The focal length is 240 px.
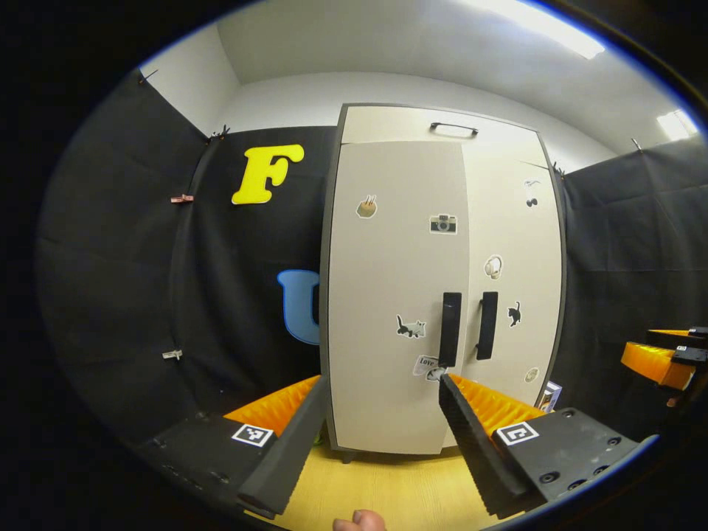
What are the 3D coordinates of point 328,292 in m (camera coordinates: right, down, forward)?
(-0.045, 0.054, 0.411)

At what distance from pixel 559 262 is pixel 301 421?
0.548 m

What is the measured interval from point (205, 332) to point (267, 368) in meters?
0.300

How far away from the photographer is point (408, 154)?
0.394 meters

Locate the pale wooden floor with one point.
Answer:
(391, 494)

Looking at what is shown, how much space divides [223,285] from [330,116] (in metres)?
0.981

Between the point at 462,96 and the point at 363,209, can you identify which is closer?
the point at 363,209

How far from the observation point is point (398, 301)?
38.5 cm

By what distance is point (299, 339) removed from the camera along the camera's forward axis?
2.765ft

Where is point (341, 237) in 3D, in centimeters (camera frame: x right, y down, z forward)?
(-2.2, -5.5, 41.3)

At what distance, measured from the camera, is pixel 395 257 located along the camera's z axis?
389 millimetres

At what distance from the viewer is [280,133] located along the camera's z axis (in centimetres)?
90.5

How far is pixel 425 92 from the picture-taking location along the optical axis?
2.965 feet

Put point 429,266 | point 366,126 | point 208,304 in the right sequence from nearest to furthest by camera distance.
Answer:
point 429,266 → point 366,126 → point 208,304

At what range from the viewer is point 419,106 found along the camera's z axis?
17.73 inches

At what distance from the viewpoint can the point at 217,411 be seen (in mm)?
734

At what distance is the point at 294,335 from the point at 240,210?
1.957 ft

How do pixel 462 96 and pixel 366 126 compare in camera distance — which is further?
pixel 462 96
